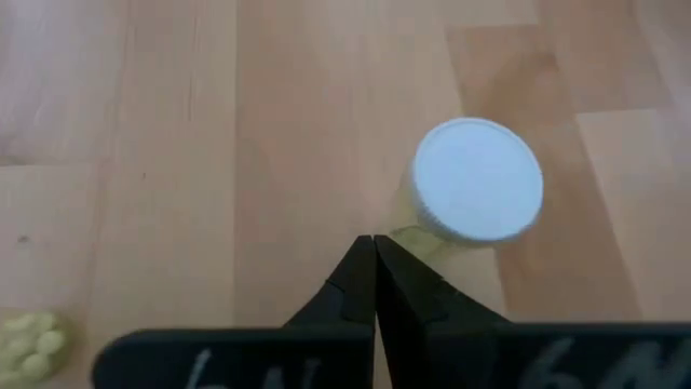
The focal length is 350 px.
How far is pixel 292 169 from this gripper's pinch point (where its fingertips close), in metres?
0.05

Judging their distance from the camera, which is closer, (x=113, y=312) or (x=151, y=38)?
(x=113, y=312)

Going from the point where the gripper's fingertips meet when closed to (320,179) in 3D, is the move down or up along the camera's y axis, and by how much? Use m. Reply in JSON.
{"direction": "up", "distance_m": 0.023}

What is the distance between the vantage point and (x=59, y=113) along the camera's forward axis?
0.14 m

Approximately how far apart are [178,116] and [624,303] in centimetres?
18.1

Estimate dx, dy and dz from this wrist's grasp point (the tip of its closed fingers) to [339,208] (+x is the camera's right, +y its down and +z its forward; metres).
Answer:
(-0.012, -0.013, 0.021)

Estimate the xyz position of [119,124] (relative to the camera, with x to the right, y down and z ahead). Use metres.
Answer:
(-0.089, -0.027, 0.137)

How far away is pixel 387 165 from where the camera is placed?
0.14m

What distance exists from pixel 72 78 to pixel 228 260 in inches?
4.05

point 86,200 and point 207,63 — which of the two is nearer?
point 86,200

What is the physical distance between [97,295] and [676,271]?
205 millimetres

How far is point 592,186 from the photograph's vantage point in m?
0.14

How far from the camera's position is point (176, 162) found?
133 millimetres

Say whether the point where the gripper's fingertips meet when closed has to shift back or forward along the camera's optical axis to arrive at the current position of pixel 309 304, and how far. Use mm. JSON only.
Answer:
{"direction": "back", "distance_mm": 44}

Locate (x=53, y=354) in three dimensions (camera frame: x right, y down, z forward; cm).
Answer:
(-9.3, 5.2, 11.1)

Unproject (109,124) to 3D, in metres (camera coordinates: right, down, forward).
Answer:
(-0.093, -0.027, 0.137)

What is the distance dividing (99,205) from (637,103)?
221 mm

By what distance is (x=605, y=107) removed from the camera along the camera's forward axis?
14.8cm

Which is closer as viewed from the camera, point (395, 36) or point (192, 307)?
point (192, 307)

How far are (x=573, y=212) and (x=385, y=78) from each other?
9.1 cm

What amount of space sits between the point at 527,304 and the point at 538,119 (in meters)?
0.07

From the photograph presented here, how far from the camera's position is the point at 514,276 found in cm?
12.4

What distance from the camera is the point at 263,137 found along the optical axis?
0.14m

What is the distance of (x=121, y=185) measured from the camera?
0.13 m

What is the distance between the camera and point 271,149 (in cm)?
13.6
